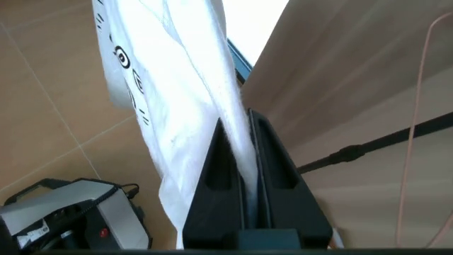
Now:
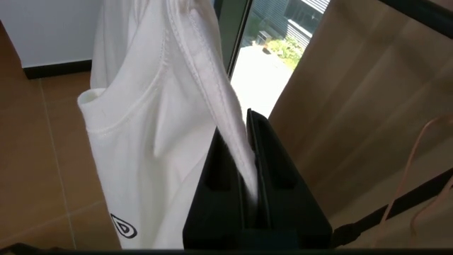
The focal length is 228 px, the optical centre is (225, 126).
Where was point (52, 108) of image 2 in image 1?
[18, 35]
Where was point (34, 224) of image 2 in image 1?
[51, 158]
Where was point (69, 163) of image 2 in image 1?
[62, 97]
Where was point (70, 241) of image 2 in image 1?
[89, 168]
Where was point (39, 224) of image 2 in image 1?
[55, 157]
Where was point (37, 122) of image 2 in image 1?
[8, 55]
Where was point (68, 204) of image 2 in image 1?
[76, 137]
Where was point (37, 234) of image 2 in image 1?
[58, 166]
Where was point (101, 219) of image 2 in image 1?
[112, 146]
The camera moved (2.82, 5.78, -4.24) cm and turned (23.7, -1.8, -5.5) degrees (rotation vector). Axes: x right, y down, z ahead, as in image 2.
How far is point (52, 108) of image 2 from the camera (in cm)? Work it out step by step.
In image 1: (18, 35)
Lens distortion: too large to triangulate
Estimated depth ≈ 145.1 cm
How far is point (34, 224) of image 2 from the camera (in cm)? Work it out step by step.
In image 1: (51, 158)
Lens distortion: too large to triangulate
Estimated depth ≈ 101.7 cm
